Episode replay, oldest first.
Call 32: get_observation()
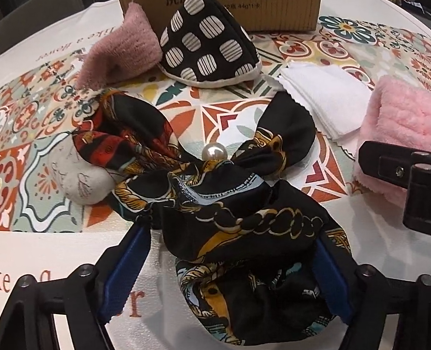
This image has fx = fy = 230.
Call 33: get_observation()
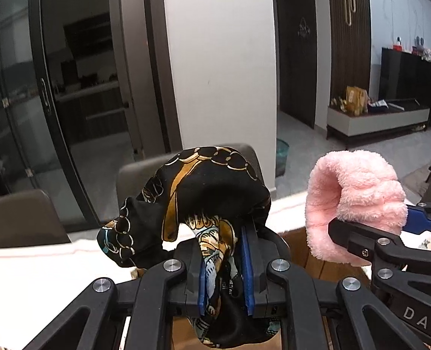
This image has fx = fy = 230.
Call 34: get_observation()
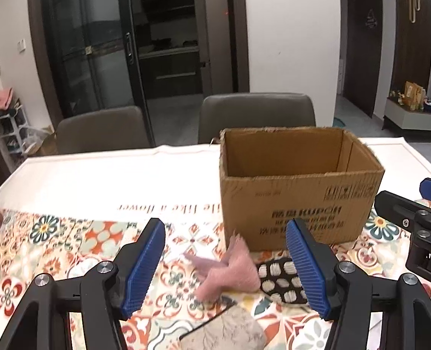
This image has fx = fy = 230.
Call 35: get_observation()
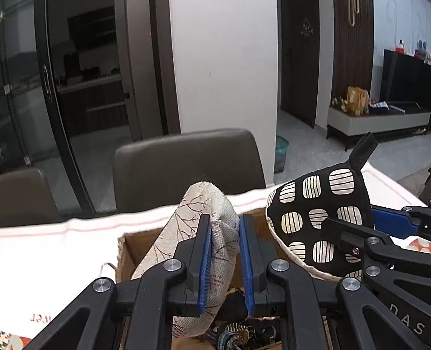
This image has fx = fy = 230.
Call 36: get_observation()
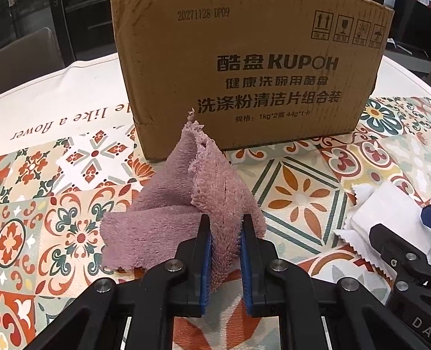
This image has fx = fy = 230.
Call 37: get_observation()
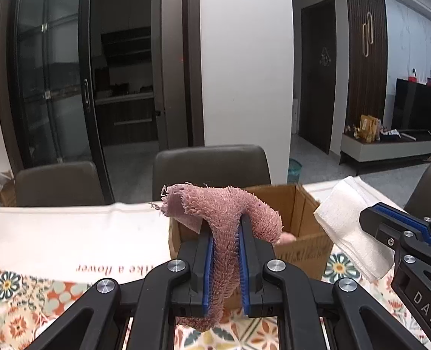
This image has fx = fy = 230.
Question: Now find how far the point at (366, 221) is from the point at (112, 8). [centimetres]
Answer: 382.2

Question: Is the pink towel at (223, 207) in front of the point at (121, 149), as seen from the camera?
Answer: Yes

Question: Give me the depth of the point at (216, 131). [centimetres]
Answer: 144.5

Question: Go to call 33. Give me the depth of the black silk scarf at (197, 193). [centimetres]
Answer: 9.2

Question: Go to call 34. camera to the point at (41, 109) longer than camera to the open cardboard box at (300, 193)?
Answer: Yes

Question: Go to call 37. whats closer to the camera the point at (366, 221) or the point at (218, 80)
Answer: point at (366, 221)

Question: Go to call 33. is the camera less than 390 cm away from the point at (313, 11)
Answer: Yes

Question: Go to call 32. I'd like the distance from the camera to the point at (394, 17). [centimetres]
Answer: 30.6

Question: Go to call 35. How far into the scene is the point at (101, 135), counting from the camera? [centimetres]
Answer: 292.4

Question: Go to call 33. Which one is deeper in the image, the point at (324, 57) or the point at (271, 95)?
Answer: point at (324, 57)

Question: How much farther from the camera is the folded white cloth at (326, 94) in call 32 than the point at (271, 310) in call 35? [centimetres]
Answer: 9.6

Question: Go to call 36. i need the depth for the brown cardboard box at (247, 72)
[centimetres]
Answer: 15.6

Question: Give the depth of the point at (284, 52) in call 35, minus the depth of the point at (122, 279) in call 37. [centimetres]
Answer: 259.2

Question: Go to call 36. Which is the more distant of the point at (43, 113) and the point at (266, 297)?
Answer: point at (43, 113)

